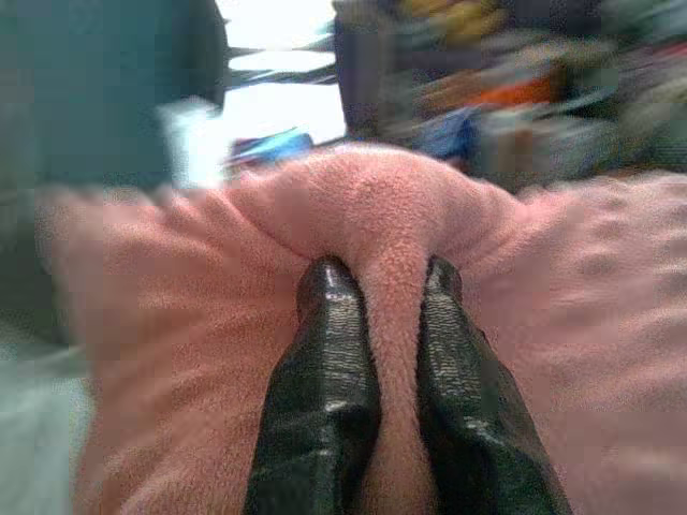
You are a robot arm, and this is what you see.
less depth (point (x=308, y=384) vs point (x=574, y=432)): point (x=308, y=384)
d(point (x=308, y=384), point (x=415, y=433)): 0.016 meters
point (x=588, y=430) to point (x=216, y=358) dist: 0.080 meters
